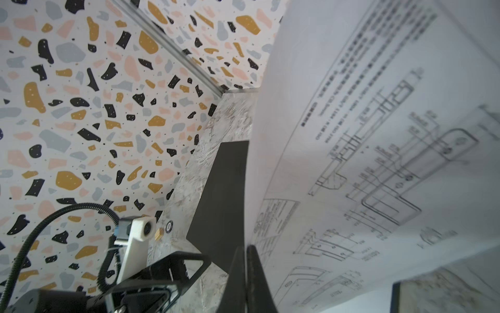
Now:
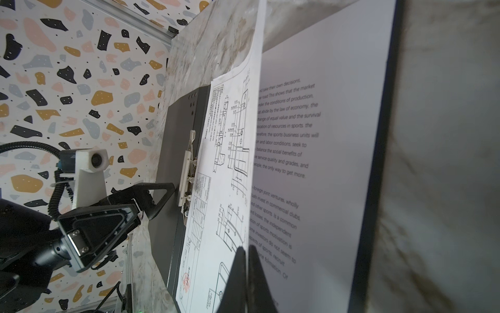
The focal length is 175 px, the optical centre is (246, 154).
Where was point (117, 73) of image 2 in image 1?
[175, 105]
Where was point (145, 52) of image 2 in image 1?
[199, 95]
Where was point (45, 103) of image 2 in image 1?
[114, 116]
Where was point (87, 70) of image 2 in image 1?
[154, 98]
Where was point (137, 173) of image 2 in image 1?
[161, 190]
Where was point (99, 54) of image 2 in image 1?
[167, 89]
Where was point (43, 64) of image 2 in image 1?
[125, 88]
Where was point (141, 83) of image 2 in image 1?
[188, 117]
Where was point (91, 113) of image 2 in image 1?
[144, 131]
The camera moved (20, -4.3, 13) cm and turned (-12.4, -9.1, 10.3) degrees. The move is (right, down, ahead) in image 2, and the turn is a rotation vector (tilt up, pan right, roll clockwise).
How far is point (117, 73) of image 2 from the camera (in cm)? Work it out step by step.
Match in image 1: (175, 105)
Lens distortion: small
Corrected for the turn = (175, 105) rotated by (12.4, 9.1, -10.3) degrees = (190, 77)
Shift in x = 190 - 117 = 73 px
Pixels from centre = 190 - 246 = -56 px
Depth = (focal length * move right - pixels from centre * move ahead) / shift = (175 * 20 - (-56) * 13) / 73 = (3500 - (-728)) / 73 = 4228 / 73 = 57.9 cm
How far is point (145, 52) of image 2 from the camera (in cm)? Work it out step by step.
Match in image 1: (199, 95)
Lens distortion: small, but non-square pixels can throw off triangulation
Depth by eye: about 59.2 cm
